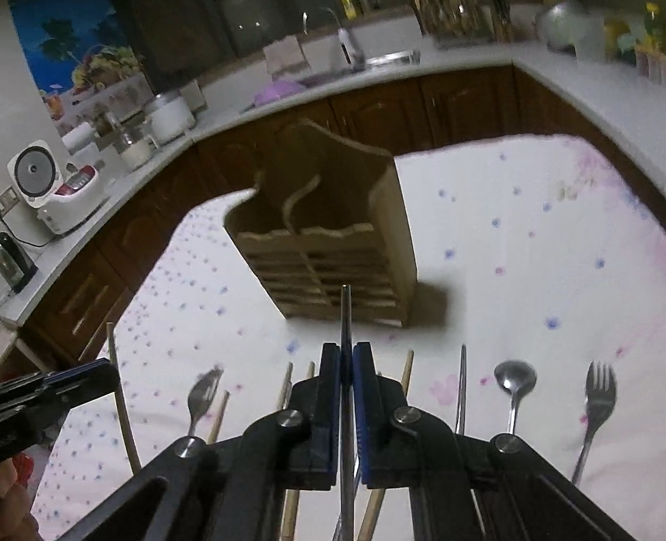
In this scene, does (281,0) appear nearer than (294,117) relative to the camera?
No

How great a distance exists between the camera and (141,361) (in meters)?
0.391

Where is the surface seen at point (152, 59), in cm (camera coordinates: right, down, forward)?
(-132.3, -151.6, 177.7)

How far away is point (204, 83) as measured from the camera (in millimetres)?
1734

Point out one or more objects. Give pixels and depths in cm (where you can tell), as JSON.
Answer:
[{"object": "fork", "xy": [599, 386], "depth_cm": 18.3}, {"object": "spoon", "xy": [515, 376], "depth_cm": 22.5}, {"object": "metal chopstick", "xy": [346, 311]}, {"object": "holder", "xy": [335, 247], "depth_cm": 26.1}]

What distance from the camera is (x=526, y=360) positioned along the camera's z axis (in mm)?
231

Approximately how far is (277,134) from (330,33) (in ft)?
2.266

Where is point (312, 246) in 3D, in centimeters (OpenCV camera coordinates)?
(-1.7, -2.0, 26.9)

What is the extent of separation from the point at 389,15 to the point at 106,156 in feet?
5.461

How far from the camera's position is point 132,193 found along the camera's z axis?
1108 millimetres

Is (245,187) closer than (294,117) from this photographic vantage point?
No

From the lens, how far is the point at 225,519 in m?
0.047

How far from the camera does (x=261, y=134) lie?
52.35 inches

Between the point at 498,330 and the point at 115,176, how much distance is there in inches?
75.47

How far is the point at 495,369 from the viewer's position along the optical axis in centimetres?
23.7

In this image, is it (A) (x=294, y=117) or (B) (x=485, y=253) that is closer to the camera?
(B) (x=485, y=253)

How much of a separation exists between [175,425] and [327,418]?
301 millimetres

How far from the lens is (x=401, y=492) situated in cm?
19.5
